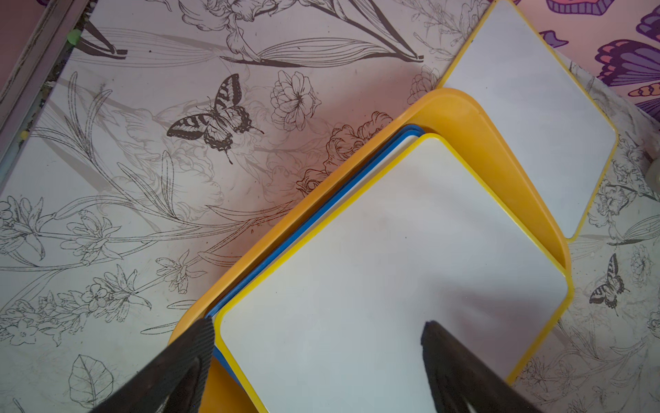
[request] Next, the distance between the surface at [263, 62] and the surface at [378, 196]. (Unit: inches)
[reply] roughly 7.3 in
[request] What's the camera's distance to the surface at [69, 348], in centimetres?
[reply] Its depth is about 20.3 cm.
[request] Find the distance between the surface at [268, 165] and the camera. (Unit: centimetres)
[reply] It's roughly 25.0 cm from the lens.
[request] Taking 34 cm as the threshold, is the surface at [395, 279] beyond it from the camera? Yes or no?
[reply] No.
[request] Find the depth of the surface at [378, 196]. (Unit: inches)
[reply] Estimated at 8.1 in.
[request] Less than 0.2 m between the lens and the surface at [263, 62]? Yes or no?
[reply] No.
